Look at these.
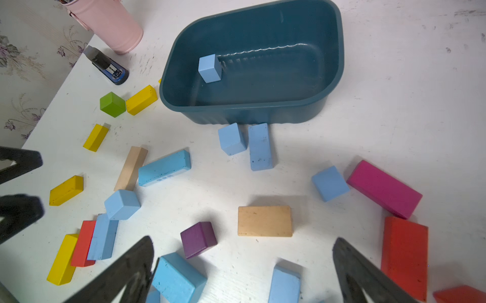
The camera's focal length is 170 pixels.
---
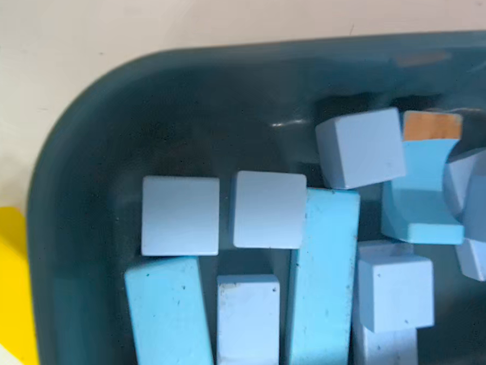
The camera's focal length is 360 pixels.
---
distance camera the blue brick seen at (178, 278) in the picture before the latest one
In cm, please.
around 19.6 cm
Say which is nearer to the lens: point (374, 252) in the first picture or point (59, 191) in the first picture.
point (374, 252) in the first picture
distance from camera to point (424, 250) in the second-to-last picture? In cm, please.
around 15.8 cm
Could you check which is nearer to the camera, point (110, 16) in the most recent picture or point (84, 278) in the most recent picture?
point (84, 278) in the most recent picture
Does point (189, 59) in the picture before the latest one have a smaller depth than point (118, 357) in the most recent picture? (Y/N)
N
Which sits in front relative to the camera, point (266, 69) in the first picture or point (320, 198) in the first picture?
point (320, 198) in the first picture
